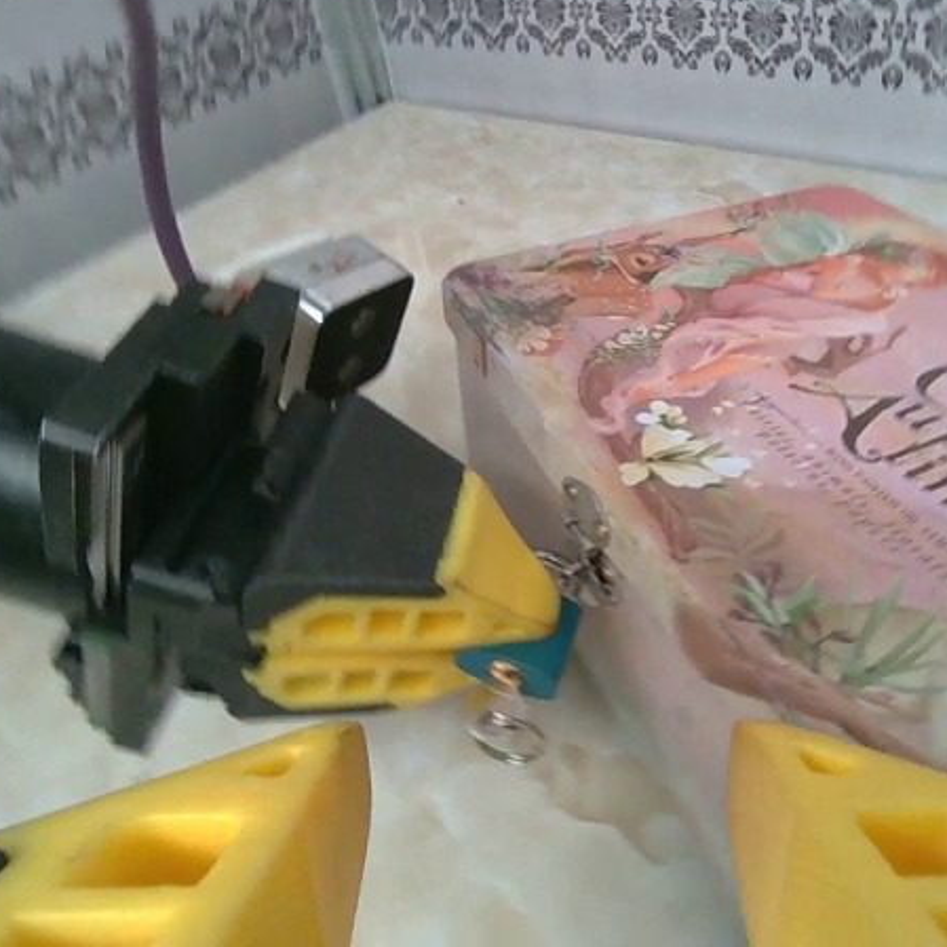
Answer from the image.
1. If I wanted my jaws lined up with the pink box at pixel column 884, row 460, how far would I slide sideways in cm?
Right: 8.2 centimeters
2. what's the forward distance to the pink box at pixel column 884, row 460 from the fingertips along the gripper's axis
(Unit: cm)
About 11.0 centimeters
